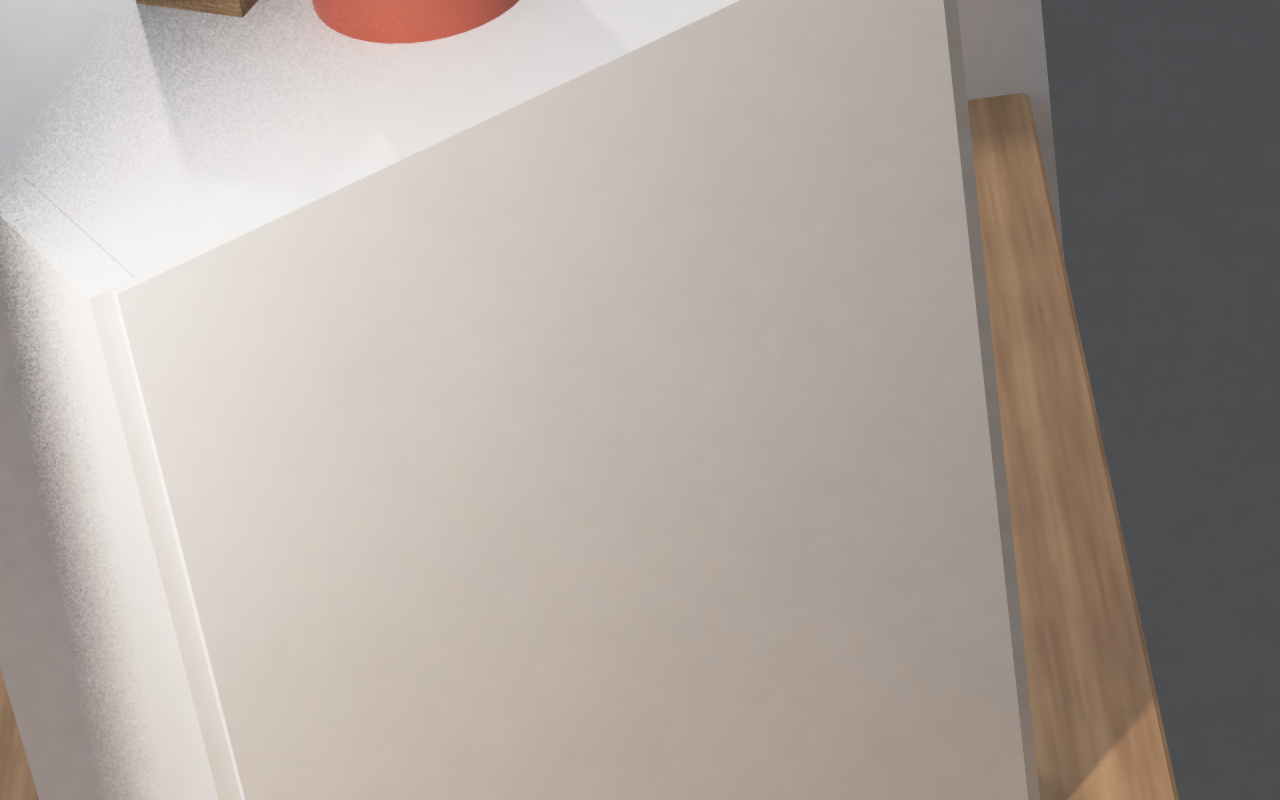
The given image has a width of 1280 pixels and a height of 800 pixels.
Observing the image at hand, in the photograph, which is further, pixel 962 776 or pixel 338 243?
pixel 962 776

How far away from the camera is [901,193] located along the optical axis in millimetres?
1485

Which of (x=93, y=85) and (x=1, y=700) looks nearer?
(x=93, y=85)

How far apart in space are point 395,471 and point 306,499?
0.110 feet

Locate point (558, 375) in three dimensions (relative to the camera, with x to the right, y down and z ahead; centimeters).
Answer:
(-2.7, -0.8, 143.3)

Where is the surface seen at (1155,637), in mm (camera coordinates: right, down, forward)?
(341, 157, 2841)

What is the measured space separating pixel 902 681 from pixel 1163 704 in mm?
1215

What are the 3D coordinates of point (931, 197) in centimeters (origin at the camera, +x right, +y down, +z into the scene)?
(10.2, -7.1, 149.4)

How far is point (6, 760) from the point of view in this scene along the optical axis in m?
1.808

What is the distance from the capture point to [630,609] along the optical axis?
1503 mm

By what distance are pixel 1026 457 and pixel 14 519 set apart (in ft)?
1.766

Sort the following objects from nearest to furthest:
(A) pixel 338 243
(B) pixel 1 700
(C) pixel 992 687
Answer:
(A) pixel 338 243
(C) pixel 992 687
(B) pixel 1 700

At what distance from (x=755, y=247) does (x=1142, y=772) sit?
36.0 centimetres

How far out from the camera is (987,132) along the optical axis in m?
2.087

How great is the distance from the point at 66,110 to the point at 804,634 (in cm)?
34.3

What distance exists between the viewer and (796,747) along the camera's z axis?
5.197 ft

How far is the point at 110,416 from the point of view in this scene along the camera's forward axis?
1350 mm

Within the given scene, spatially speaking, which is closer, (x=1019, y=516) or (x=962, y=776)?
(x=962, y=776)

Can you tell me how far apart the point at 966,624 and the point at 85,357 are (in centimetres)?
40.6

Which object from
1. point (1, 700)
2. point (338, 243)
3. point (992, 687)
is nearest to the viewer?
point (338, 243)

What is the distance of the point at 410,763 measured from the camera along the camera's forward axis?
1.476m

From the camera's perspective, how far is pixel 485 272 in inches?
54.91

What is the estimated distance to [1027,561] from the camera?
1823 millimetres
